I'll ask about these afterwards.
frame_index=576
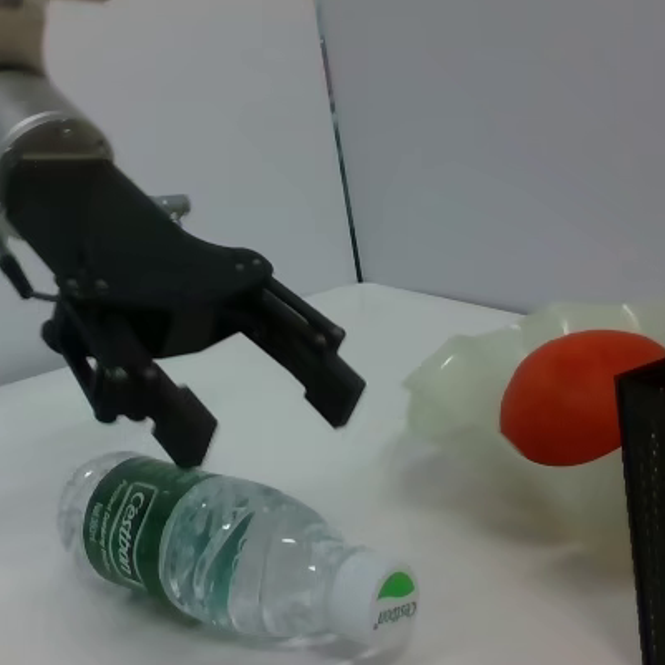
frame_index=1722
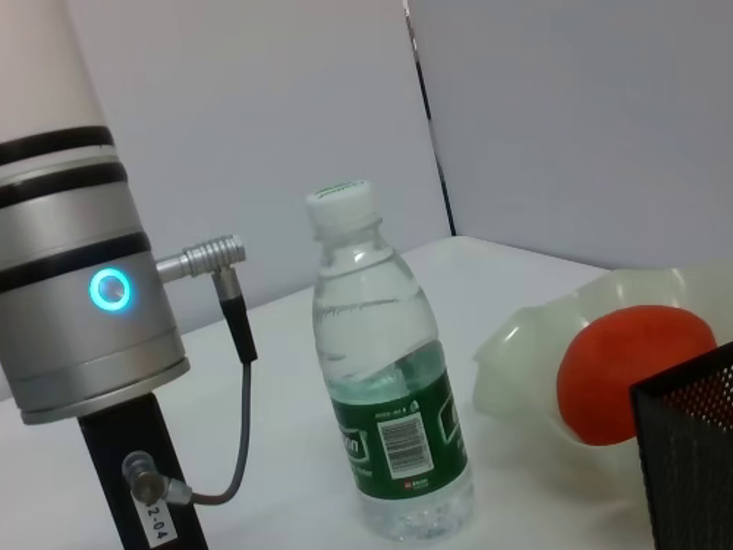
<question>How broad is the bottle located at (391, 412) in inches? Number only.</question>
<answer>2.3</answer>
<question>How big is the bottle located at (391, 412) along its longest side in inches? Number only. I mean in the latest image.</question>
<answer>7.0</answer>
